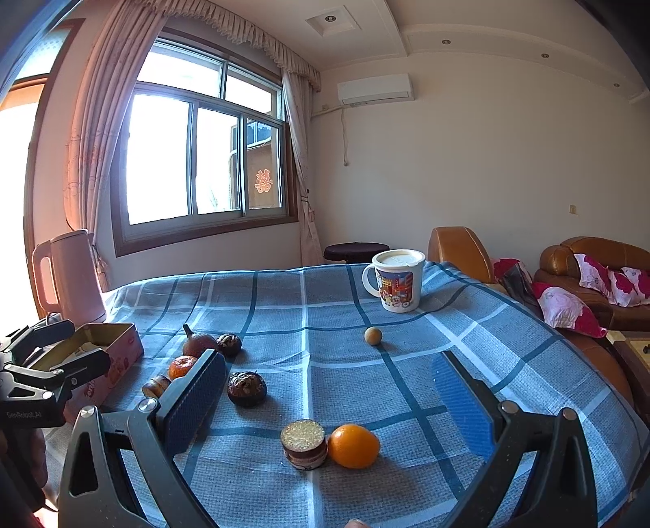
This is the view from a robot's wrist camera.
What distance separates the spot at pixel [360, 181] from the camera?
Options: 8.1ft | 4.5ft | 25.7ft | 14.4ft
8.1ft
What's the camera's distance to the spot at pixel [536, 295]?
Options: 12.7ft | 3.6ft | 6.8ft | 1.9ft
3.6ft
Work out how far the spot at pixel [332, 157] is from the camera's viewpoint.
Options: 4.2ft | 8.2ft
8.2ft
